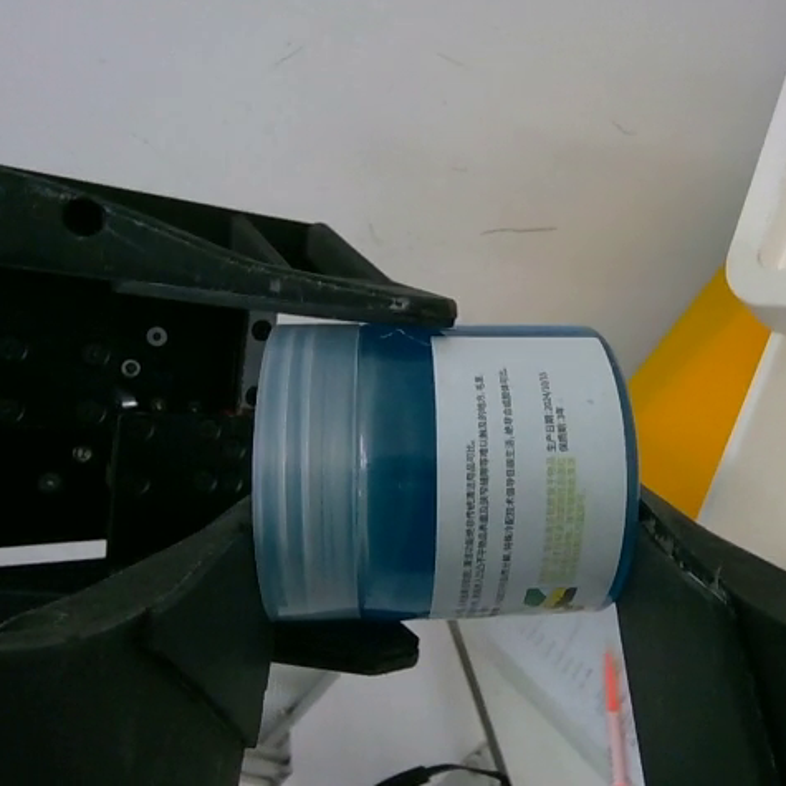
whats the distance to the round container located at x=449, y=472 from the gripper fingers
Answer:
4 cm
